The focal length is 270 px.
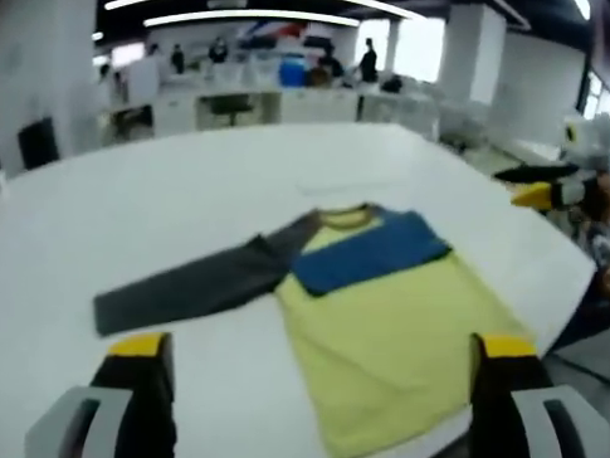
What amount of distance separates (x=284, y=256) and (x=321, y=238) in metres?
0.082

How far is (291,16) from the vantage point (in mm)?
4662

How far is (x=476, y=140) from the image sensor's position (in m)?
2.861

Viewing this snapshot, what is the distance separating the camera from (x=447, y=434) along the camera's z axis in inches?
8.28

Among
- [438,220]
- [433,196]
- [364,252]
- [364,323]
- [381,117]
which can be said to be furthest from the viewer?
[381,117]

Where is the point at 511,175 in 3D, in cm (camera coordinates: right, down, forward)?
(28.8, -7.4, 28.8)

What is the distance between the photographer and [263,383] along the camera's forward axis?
27.5 centimetres

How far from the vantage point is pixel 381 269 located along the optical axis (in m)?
0.432

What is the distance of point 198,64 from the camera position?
15.213ft

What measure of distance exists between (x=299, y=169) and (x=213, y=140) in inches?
16.01

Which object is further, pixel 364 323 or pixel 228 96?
pixel 228 96

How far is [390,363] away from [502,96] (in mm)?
5136

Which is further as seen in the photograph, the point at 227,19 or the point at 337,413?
the point at 227,19

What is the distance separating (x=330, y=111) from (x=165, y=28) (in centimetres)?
508.3

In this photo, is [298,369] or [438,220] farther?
[438,220]

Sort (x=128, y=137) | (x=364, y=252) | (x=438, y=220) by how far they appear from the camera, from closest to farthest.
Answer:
(x=364, y=252), (x=438, y=220), (x=128, y=137)

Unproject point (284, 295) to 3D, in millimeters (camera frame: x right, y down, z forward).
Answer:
(-30, 95, 379)

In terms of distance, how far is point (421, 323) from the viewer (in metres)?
0.345

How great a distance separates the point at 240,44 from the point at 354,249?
245.91 inches

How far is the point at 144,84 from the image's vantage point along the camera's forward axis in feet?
5.817

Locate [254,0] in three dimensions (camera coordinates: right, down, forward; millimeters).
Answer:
(-1207, -5010, 4232)

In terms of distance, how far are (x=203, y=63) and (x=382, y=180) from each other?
5.704 meters

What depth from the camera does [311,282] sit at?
0.401m
